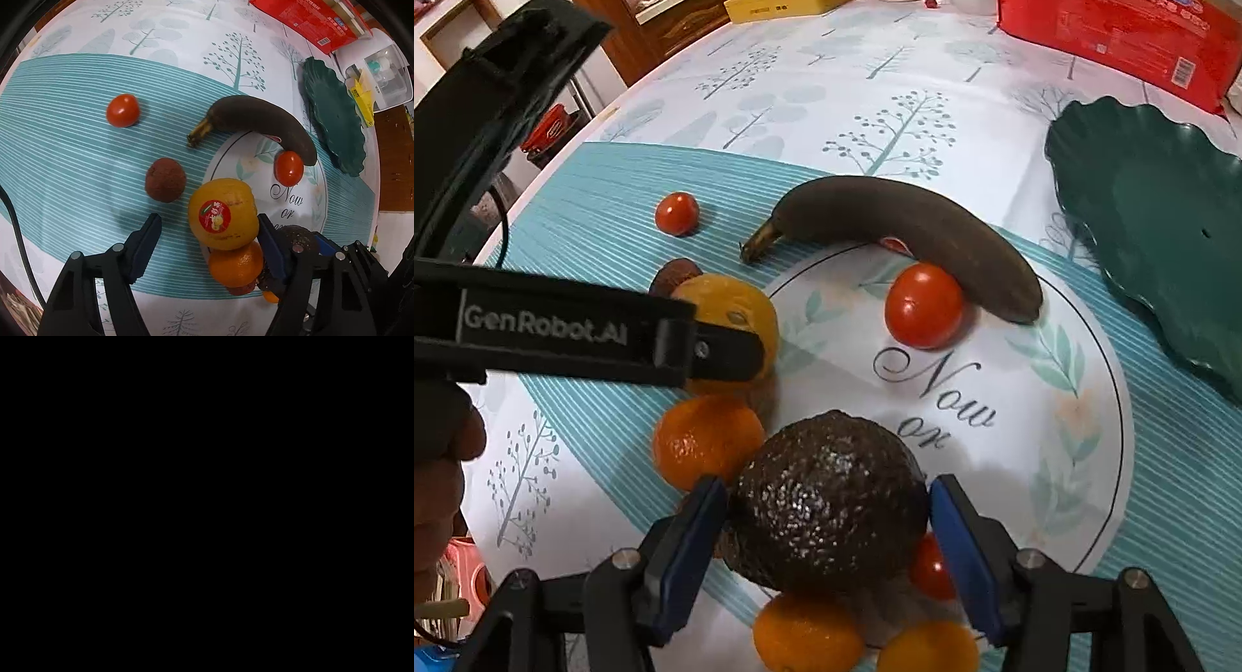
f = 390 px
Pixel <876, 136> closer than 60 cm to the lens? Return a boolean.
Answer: true
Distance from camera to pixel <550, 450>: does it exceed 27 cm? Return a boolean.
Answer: false
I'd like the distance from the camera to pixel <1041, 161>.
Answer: about 21.0 cm
